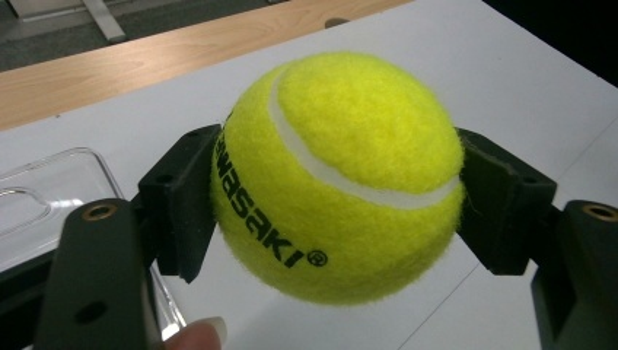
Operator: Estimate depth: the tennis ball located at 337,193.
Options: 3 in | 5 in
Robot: 3 in
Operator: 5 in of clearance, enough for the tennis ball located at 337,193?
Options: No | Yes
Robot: Yes
